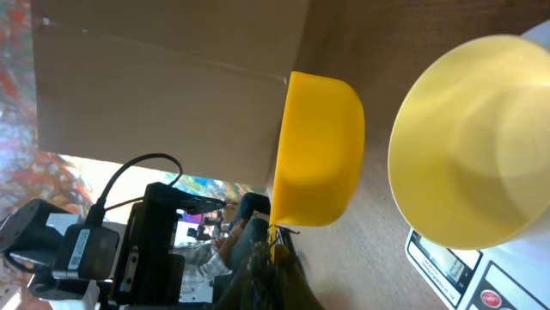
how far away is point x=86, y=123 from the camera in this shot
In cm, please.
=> Looks like 89.0 centimetres.
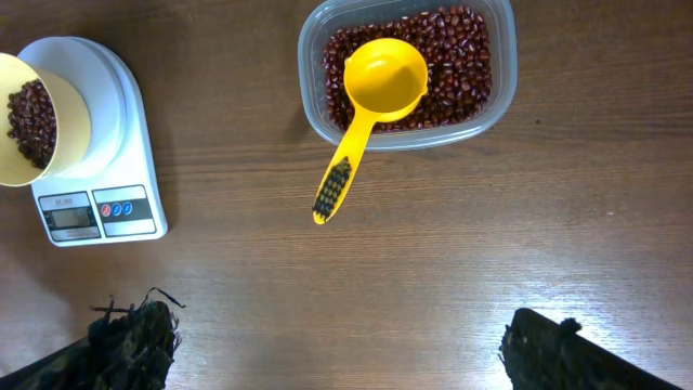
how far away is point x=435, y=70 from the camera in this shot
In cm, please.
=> Looks like 28.9 centimetres.
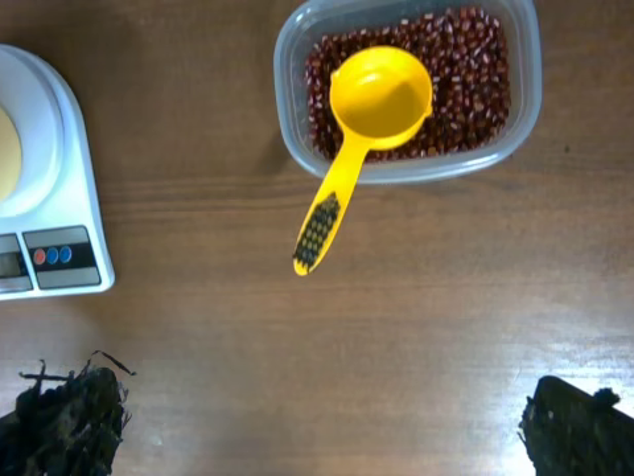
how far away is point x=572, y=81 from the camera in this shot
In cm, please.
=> Looks like 30.5 centimetres.
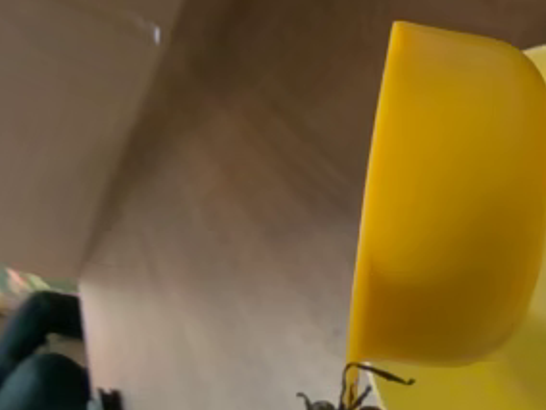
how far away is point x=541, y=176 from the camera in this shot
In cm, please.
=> Looks like 10.9 centimetres.
